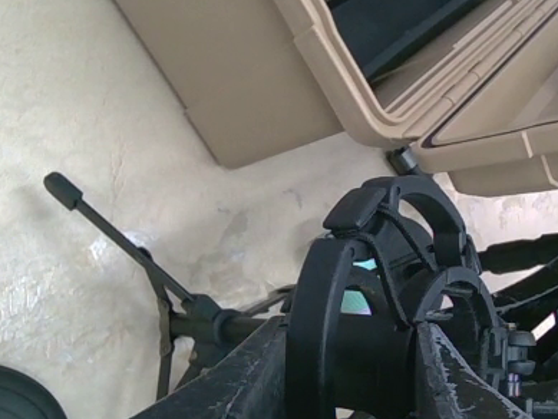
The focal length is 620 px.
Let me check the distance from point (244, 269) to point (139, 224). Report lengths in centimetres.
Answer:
about 8.3 centimetres
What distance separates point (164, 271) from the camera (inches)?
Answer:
about 16.6 inches
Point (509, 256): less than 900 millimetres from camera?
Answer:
yep
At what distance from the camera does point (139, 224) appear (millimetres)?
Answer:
about 425 millimetres
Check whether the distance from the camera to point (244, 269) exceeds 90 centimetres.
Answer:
nope
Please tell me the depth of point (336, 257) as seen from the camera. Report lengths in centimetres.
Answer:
about 15.2 centimetres
